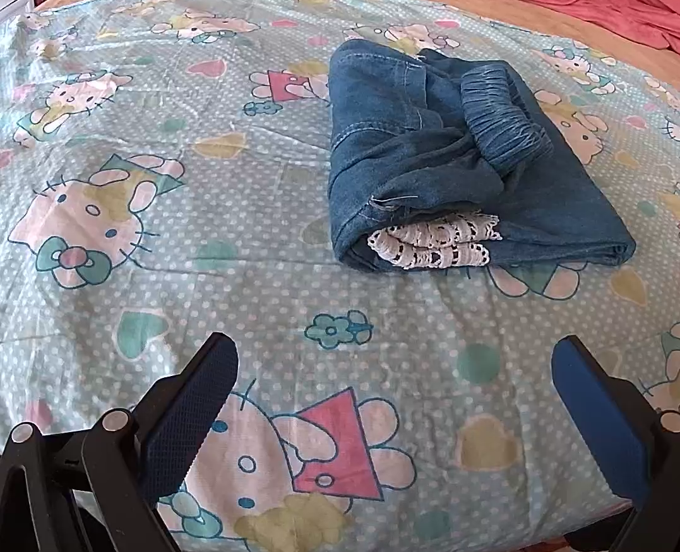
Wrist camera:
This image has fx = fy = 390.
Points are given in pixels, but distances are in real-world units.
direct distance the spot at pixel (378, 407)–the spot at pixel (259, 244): 3.9in
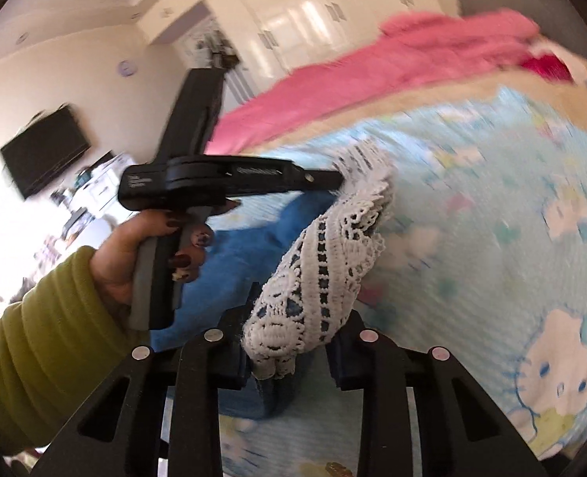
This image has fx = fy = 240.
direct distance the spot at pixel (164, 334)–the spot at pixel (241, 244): 5.7in
